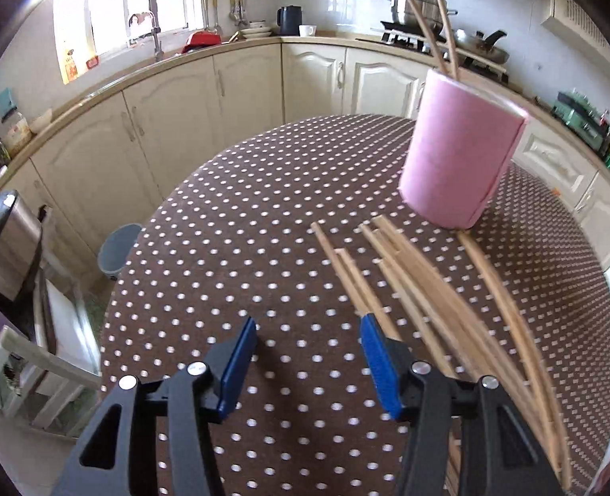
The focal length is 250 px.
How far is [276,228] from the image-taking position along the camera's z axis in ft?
0.653

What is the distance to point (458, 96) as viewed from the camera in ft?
0.401

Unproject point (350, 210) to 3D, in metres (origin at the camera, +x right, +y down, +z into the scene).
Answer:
(0.040, -0.033, 0.213)

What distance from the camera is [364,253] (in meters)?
0.182

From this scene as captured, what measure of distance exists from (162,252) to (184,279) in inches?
1.54

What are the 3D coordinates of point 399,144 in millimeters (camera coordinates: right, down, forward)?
(130, -145, 301)

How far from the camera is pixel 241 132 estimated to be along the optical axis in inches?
53.70

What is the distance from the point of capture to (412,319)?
0.148 meters

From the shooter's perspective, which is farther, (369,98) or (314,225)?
(369,98)

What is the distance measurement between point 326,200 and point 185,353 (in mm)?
171

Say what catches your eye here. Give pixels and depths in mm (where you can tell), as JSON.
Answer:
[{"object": "white chair", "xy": [46, 362]}, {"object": "grey bin", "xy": [118, 247], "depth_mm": 903}]

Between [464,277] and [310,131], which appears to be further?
[310,131]

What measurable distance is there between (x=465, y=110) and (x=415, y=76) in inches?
39.39

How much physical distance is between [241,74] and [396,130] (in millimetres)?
1208

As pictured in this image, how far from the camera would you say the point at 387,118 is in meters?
0.362

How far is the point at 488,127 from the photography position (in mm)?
121

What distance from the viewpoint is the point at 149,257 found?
0.180 metres

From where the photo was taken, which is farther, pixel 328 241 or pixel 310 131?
pixel 310 131
